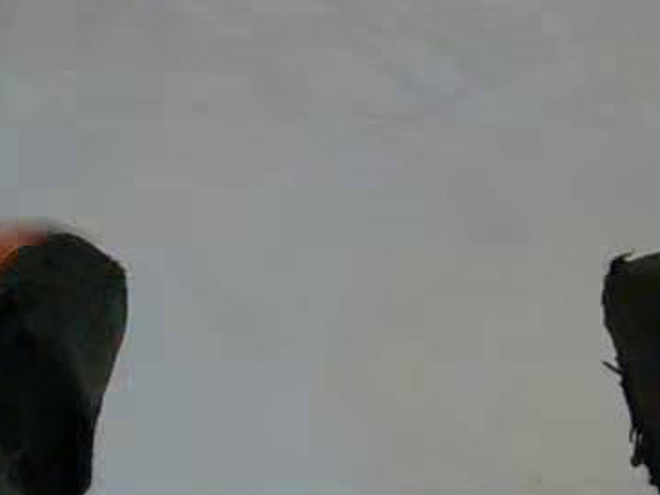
far object the surface at (542, 64) vs the surface at (460, 179) = surface at (542, 64)
far object the surface at (419, 60) vs the surface at (75, 475) = surface at (419, 60)
far object the surface at (357, 441) vs the surface at (342, 42) = surface at (342, 42)
